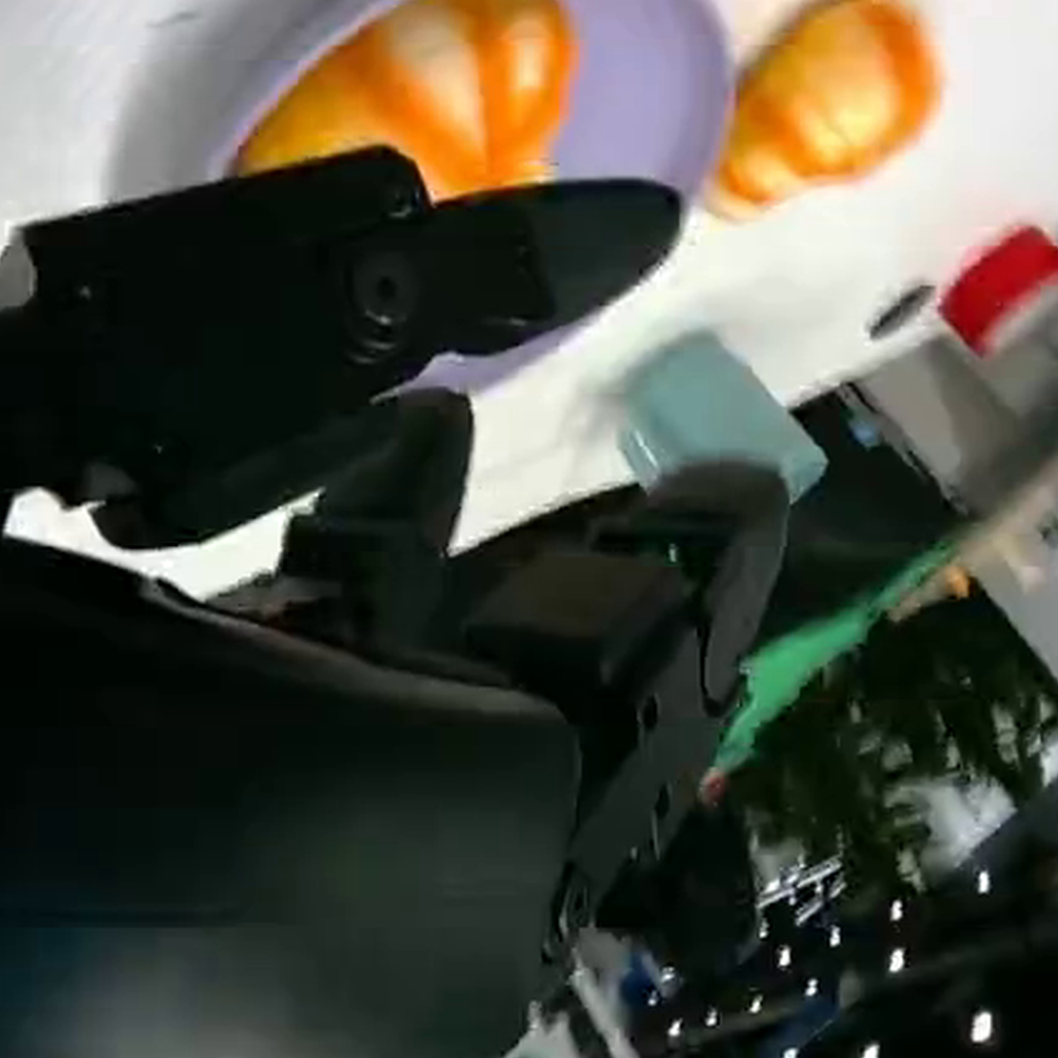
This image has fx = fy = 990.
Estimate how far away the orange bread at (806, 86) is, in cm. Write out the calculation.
True span: about 6.1 cm
Edges: (786, 24), (839, 181)
Apparent span = sqrt((839 - 786)^2 + (181 - 24)^2) = 166 px
Distance = focal length * true span / apparent span = 990 * 6.1 / 166 = 36.4 cm
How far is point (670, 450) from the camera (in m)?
0.519
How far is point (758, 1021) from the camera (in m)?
5.115
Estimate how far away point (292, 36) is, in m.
0.230
